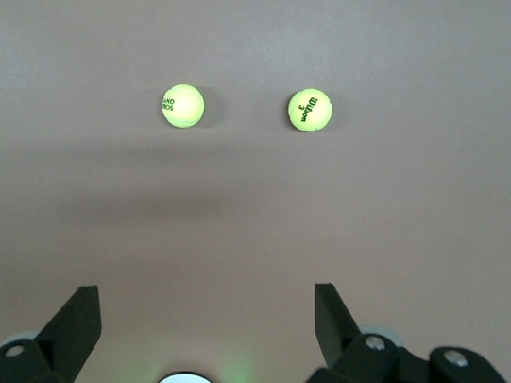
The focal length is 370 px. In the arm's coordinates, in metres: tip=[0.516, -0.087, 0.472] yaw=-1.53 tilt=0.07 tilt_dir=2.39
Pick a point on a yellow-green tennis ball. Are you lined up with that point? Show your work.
Yellow-green tennis ball: at (182, 101)
Spot straight below the gripper: (235, 147)
Gap right in the picture ≈ -0.078 m
Gap up in the picture ≈ 0.080 m
Picture right, in the arm's axes = (cos(yaw), sin(yaw)) = (cos(-1.53), sin(-1.53)) = (0.041, -0.999)
Picture up, in the arm's axes = (-sin(yaw), cos(yaw)) = (0.999, 0.041)
Move = gap right × picture right + gap up × picture up = -0.078 × (0.041, -0.999) + 0.080 × (0.999, 0.041) = (0.077, 0.081) m
Target = tip + move = (0.516, -0.087) + (0.077, 0.081) = (0.593, -0.006) m
Length of the move = √(0.077² + 0.081²) = 0.112 m
Lined up (within 0.02 m)? 0.112 ≥ 0.02, so no
